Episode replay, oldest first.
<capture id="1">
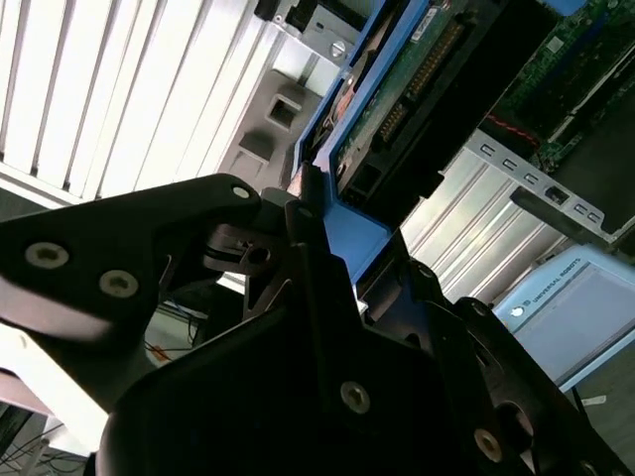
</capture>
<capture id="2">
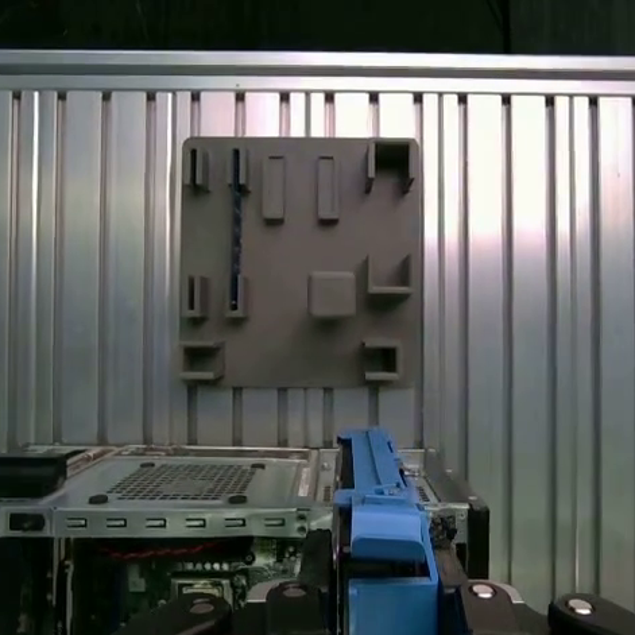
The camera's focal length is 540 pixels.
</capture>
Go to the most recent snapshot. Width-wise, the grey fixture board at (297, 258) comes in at 21 centimetres.
